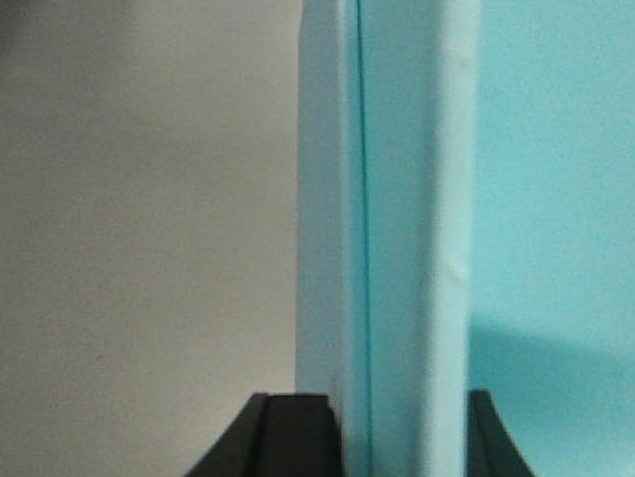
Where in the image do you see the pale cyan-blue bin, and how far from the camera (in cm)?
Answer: (409, 175), 8.0 centimetres
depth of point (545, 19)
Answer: 16.9 centimetres
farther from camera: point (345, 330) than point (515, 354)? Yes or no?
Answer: no
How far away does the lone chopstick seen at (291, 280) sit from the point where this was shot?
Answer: not in this picture
